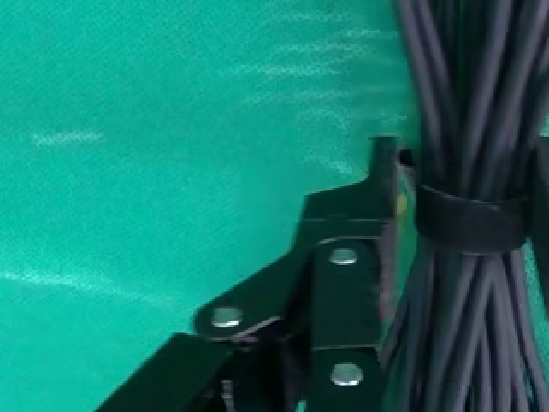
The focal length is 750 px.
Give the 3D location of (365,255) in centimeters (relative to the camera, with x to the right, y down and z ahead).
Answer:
(1.5, 0.8, 12.2)

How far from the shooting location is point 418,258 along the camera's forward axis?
16.0 centimetres

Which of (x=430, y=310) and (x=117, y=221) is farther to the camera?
(x=117, y=221)

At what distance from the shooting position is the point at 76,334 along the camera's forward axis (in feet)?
0.74

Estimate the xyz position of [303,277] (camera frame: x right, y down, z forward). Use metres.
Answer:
(0.005, 0.011, 0.122)

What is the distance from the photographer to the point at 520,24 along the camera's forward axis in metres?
0.14

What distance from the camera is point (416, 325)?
161 millimetres

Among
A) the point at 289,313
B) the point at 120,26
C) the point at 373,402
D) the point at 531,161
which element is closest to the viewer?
the point at 373,402

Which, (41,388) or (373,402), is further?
(41,388)

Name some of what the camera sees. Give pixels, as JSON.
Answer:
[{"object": "data cable", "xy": [486, 36]}]

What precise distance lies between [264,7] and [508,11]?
0.208 ft

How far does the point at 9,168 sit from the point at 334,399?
0.476 feet

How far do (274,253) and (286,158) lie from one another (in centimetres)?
2.7

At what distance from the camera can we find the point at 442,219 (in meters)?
0.15

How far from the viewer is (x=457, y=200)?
148mm

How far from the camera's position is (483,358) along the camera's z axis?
15.8 cm

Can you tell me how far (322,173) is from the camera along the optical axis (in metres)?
0.19
